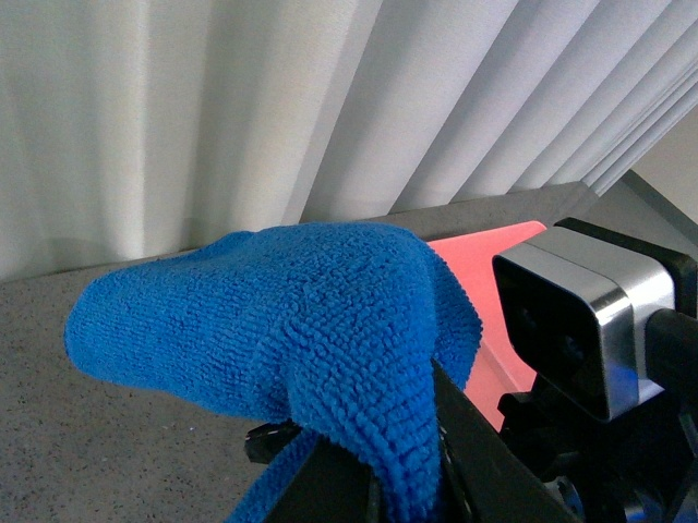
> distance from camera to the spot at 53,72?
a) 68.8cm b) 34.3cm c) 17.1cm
b) 34.3cm
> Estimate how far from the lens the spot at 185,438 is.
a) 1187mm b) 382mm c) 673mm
b) 382mm
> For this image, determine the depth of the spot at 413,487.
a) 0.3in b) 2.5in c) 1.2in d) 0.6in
b) 2.5in
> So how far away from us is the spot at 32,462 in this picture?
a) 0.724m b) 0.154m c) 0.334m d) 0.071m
c) 0.334m
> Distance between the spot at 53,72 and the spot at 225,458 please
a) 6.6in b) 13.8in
b) 13.8in
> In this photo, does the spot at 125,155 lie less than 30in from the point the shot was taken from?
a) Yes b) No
a) Yes
